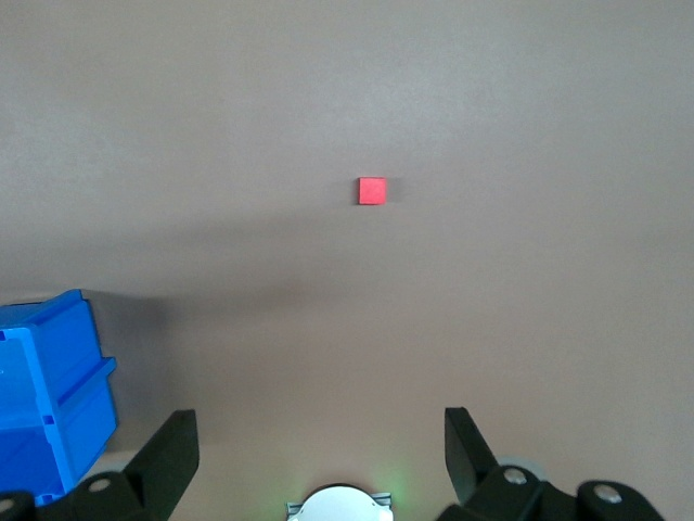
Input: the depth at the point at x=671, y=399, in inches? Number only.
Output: 27.7
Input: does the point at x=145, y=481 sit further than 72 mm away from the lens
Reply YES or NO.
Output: YES
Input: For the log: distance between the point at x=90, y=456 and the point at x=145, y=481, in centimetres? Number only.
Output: 61.7
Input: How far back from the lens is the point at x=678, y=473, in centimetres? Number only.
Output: 74.0
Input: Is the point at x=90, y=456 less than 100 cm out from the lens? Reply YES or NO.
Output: YES
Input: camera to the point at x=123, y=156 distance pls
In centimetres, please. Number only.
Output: 58.6
